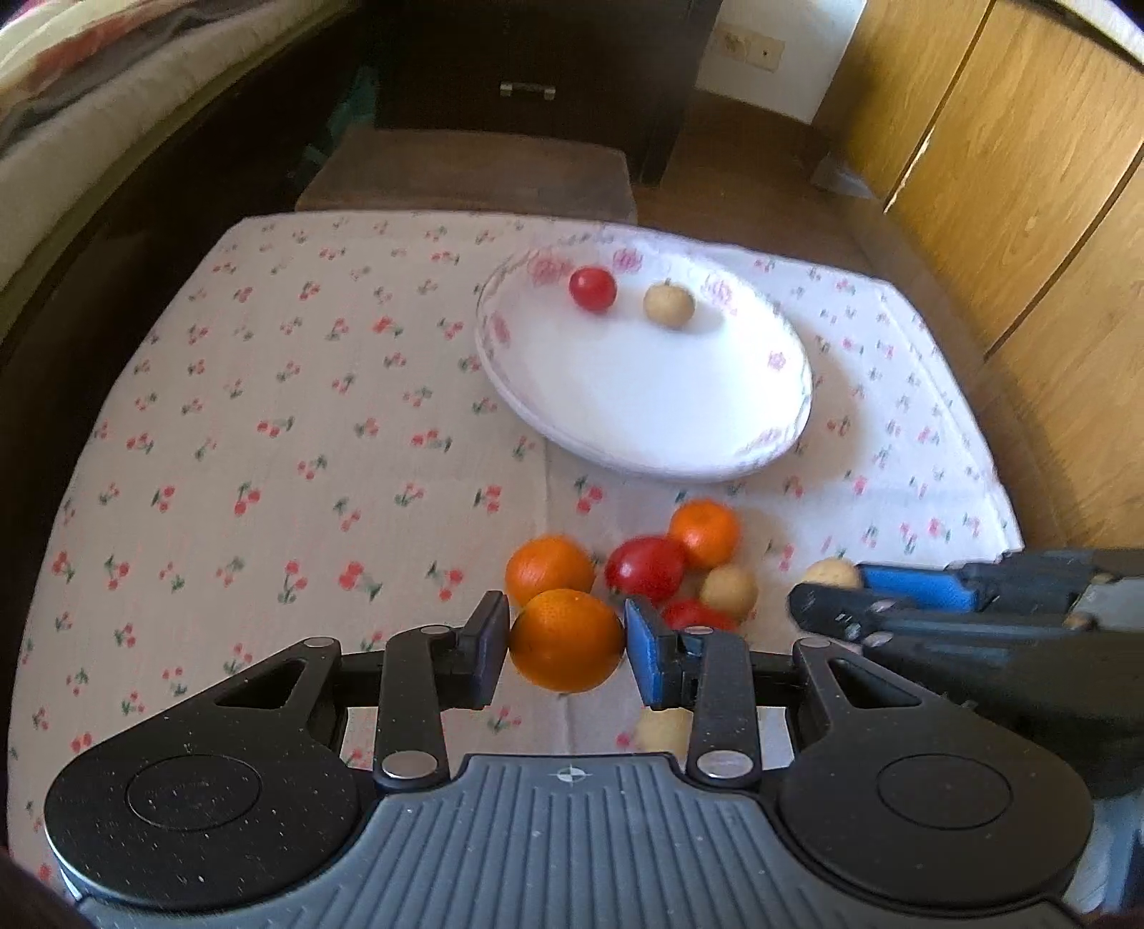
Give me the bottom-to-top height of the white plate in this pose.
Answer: 3.7 cm.
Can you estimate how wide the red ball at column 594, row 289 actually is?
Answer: 2.8 cm.
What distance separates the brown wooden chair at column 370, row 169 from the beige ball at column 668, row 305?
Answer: 29.8 cm.
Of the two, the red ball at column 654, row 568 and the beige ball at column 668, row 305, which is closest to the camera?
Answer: The red ball.
